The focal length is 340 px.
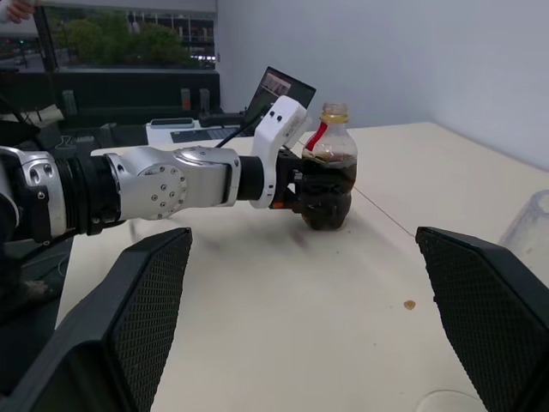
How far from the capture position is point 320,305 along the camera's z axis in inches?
12.61

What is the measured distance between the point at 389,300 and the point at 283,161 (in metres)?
0.18

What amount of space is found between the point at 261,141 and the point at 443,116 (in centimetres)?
63.4

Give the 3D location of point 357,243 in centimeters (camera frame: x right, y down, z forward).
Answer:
(10.3, 4.5, 40.5)

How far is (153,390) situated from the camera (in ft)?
0.24

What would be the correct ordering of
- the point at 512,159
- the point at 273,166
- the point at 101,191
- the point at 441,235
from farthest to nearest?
the point at 512,159 > the point at 273,166 > the point at 101,191 > the point at 441,235

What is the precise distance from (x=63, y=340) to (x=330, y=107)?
1.169ft

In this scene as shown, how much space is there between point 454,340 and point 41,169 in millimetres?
279

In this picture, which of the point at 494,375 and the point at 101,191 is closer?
the point at 494,375

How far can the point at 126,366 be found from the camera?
6.1 centimetres

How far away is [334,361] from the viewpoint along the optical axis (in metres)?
0.27

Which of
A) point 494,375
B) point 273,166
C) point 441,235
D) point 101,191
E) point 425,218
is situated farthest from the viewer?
point 425,218

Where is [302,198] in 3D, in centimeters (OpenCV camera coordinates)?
(3.6, -0.8, 38.8)

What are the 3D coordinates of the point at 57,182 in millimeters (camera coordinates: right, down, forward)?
(-161, -18, 254)

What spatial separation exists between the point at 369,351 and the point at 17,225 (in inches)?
11.30

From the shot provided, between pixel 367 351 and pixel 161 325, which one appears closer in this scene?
pixel 161 325

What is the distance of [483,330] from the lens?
7.2 centimetres

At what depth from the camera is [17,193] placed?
24.1 centimetres

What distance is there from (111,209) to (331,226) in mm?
246

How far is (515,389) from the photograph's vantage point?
0.06 m

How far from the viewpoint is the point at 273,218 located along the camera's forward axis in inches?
17.28

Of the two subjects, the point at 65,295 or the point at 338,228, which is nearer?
the point at 65,295

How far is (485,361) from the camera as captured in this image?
0.233 feet
